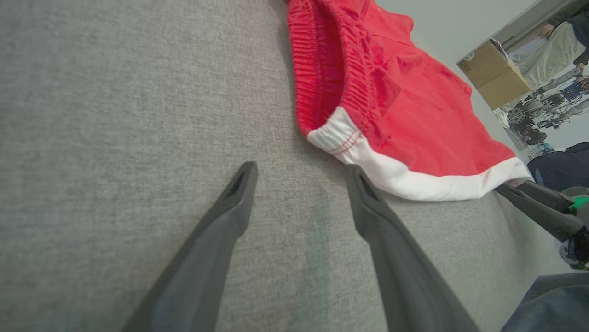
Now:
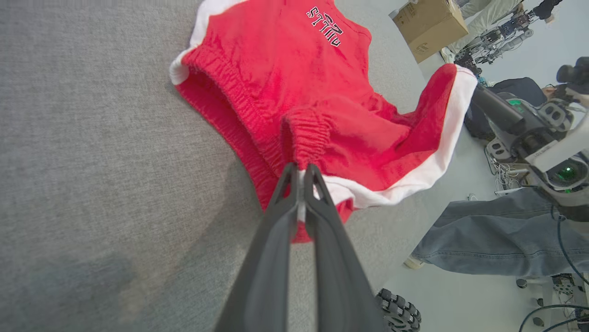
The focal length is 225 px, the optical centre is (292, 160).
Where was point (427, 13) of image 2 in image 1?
[483, 68]
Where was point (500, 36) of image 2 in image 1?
[564, 99]
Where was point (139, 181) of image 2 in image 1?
[213, 89]
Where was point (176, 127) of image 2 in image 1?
[258, 60]
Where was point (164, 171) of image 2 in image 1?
[240, 90]
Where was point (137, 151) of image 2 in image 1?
[217, 64]
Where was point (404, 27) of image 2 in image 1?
hidden
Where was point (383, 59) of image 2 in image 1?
hidden
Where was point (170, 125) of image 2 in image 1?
[252, 56]
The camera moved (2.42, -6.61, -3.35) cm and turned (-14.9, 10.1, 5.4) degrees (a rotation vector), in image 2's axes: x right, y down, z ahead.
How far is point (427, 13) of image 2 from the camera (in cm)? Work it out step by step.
Same point in image 1: (483, 68)
Lens distortion: too large to triangulate
Depth ≈ 96.0 cm
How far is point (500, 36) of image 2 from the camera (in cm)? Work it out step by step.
Same point in image 1: (564, 99)
Lens distortion: too large to triangulate
Depth ≈ 213.0 cm
